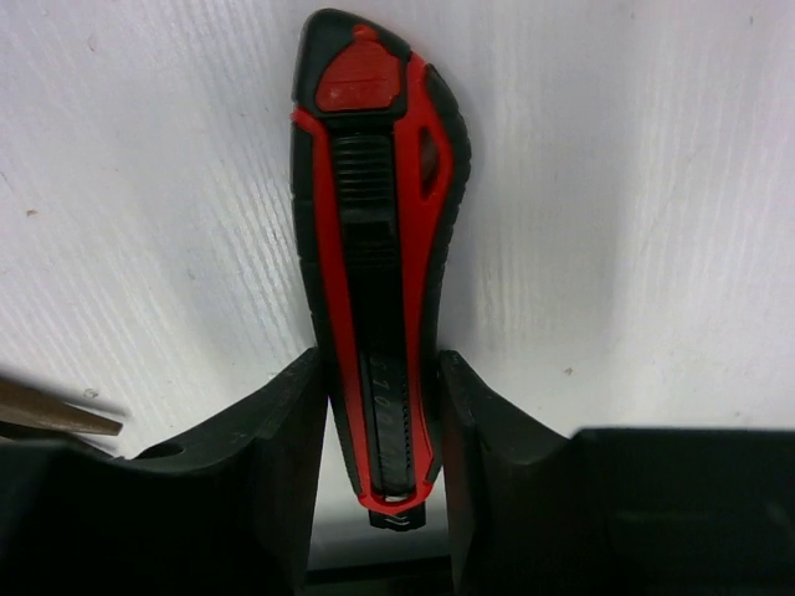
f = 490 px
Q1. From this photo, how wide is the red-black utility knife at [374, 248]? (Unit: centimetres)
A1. ~3.5cm

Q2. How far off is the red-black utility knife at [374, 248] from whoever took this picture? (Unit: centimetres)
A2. ~11.5cm

